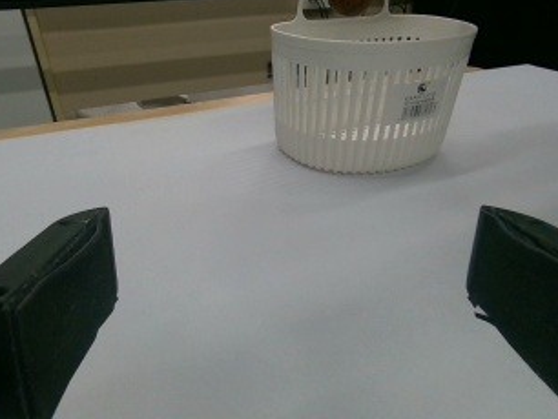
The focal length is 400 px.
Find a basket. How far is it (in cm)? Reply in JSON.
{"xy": [367, 70], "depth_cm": 26.5}
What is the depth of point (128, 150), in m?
0.366
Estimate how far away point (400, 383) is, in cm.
16.1
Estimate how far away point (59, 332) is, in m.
0.069
